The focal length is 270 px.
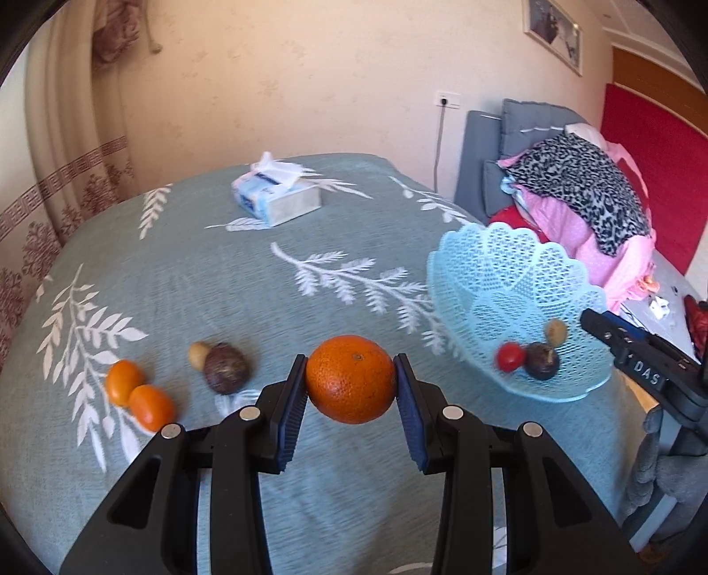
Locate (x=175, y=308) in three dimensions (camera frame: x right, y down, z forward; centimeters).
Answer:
(-19.2, 1.8, 25.3)

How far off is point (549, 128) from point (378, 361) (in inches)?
77.49

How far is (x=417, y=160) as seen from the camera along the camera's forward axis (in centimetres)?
132.2

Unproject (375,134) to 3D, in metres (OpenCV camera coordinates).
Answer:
(0.116, -0.752, 1.144)

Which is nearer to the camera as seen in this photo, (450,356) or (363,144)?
(450,356)

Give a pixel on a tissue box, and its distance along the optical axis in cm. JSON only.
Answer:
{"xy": [275, 195], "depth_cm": 34.7}

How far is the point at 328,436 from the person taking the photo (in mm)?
175

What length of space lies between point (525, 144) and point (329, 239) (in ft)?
5.067

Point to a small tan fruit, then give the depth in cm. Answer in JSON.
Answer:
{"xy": [198, 354], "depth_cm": 19.6}

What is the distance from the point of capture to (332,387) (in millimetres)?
102

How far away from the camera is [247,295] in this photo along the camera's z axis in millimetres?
275

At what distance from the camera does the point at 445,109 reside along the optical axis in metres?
1.169

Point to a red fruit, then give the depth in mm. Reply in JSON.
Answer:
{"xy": [508, 356], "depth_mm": 204}

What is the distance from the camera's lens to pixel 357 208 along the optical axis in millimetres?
414

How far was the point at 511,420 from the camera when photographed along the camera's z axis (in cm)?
17.5

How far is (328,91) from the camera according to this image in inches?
36.74

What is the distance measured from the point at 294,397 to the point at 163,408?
0.146m

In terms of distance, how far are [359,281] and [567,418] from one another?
25.6 cm

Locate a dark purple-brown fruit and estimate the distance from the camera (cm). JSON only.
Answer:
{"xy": [227, 368], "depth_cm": 18.5}

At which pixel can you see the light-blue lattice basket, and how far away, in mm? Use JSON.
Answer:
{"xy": [496, 266], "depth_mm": 288}

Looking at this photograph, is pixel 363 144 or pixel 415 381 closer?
pixel 415 381

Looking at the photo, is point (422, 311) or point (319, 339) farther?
point (422, 311)
